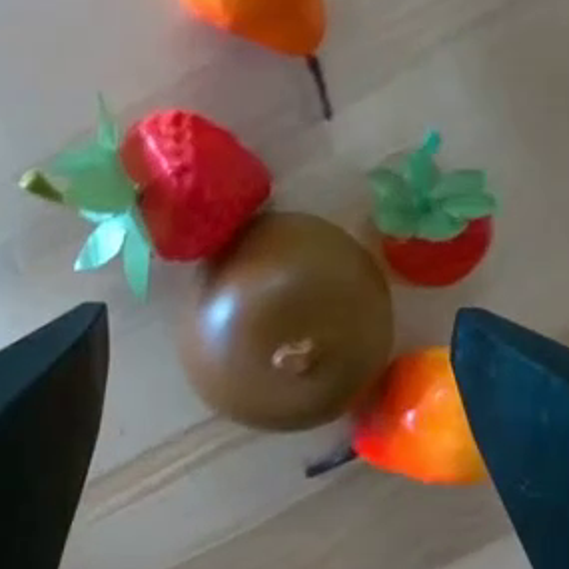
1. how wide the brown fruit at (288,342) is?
4.3 cm
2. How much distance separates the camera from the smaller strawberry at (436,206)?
14.3 cm
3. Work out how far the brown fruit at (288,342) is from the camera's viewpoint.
13.0 cm
